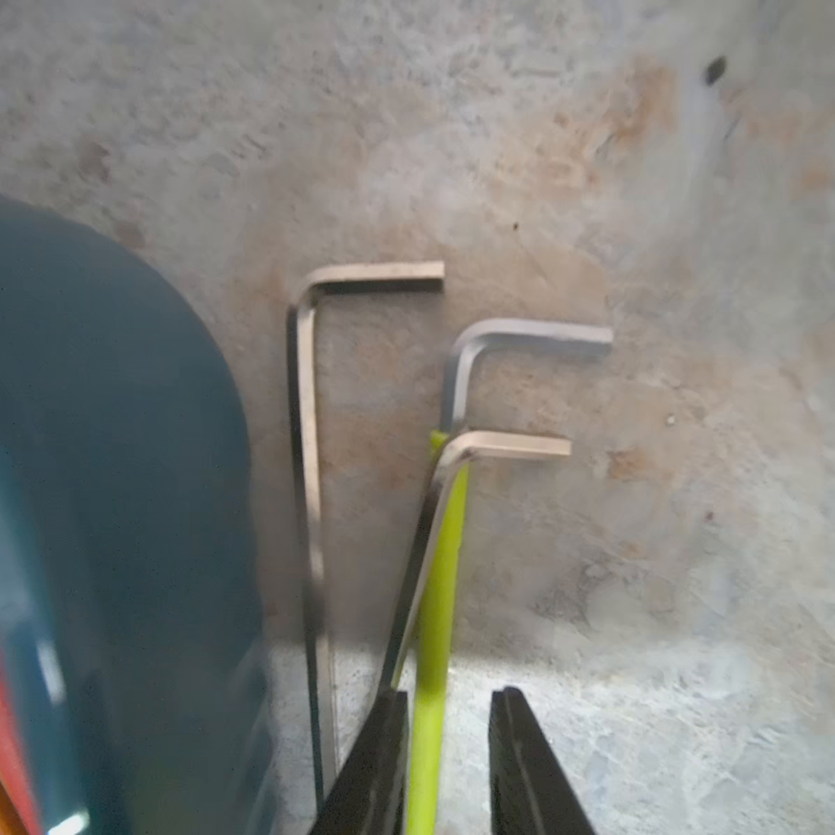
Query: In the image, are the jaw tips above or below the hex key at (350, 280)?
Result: below
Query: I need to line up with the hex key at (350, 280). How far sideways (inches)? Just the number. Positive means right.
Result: -0.8
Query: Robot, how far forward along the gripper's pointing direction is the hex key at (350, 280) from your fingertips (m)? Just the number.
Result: 0.033
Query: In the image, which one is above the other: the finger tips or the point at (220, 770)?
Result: the finger tips
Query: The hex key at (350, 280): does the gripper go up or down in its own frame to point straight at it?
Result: up
